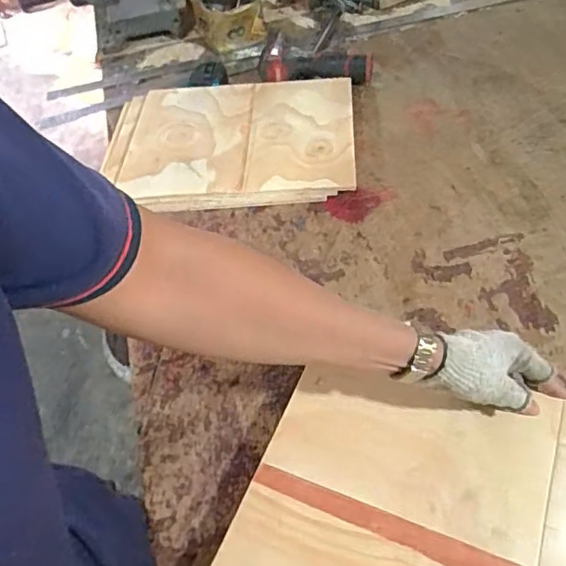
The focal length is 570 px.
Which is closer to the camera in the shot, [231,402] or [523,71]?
[231,402]

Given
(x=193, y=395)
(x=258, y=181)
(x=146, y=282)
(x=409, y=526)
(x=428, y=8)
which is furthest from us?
(x=428, y=8)

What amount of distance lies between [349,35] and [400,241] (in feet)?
1.69

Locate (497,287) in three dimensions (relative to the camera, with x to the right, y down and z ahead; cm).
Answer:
(26.3, 0.5, 67.1)

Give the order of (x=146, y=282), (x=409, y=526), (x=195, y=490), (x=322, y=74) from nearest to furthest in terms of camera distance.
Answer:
(x=146, y=282), (x=409, y=526), (x=195, y=490), (x=322, y=74)

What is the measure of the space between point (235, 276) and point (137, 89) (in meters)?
0.73

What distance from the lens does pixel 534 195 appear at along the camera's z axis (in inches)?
28.75

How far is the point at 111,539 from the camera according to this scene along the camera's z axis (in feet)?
1.60

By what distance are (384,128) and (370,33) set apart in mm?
260

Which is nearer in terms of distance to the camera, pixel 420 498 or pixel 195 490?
pixel 420 498

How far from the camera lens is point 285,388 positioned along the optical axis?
0.65m

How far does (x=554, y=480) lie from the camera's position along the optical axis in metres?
0.51

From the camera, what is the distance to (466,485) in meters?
0.52

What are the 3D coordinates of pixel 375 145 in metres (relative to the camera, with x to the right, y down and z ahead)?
(0.145, -0.215, 0.855)

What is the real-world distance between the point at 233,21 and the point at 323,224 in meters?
0.50

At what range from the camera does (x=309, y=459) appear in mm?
567

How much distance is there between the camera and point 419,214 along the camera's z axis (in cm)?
75.4

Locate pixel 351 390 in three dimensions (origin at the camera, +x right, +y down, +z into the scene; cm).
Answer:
(7.3, 10.9, 59.7)

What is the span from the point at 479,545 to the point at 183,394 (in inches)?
13.47

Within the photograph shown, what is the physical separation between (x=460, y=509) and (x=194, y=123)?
67.5cm

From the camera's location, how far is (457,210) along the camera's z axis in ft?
2.45

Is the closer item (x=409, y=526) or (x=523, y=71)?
(x=409, y=526)

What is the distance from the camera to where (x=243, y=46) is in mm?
1044
